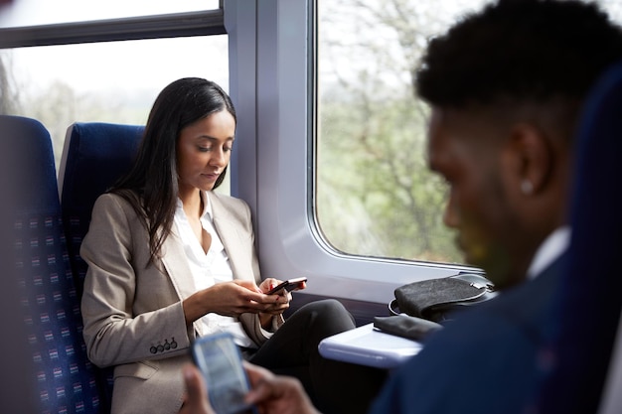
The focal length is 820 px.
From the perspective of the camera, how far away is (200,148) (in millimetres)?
2525

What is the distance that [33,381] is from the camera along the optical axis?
2105 mm

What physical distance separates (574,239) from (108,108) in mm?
2541

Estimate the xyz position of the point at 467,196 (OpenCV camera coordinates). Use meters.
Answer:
(0.17, -0.01, 0.88)

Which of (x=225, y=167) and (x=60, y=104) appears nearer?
(x=225, y=167)

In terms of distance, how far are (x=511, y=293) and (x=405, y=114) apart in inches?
70.5

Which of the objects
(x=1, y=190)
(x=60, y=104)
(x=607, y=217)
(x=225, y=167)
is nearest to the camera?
(x=607, y=217)

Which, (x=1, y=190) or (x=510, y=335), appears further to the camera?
(x=1, y=190)

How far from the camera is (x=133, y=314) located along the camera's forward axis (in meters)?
2.40

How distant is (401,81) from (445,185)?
13.8 inches

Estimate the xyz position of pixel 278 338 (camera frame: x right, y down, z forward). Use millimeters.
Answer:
(-96, 391, 2441)

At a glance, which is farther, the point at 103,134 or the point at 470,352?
the point at 103,134

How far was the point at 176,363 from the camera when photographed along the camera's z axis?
2367mm

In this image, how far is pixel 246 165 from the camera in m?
2.91

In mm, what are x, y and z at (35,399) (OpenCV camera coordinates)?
(-708, 495, 2102)

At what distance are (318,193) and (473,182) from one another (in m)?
1.98

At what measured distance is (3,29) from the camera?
311 centimetres

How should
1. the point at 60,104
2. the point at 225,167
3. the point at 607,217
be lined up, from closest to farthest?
the point at 607,217, the point at 225,167, the point at 60,104

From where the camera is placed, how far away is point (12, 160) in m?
2.20

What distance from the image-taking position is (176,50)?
2.87 m

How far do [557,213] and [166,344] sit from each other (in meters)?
1.66

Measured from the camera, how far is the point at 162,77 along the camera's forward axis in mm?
2932

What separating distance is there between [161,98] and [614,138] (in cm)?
197
